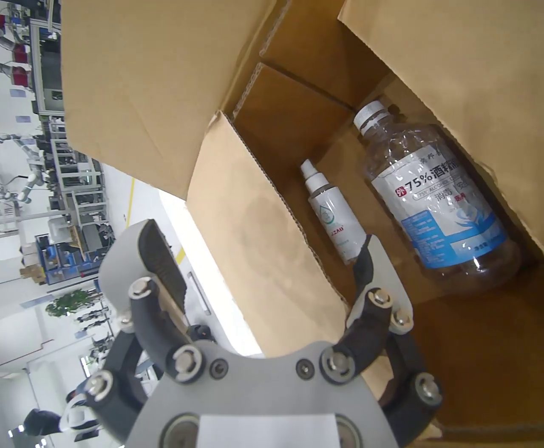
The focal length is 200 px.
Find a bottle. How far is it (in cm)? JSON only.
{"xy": [346, 233], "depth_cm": 23.0}
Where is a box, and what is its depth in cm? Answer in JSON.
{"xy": [463, 69], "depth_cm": 8.5}
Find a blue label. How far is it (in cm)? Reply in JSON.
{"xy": [439, 251], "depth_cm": 14.4}
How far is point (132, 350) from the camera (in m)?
0.074
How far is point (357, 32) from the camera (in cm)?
11.4
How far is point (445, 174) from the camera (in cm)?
14.0
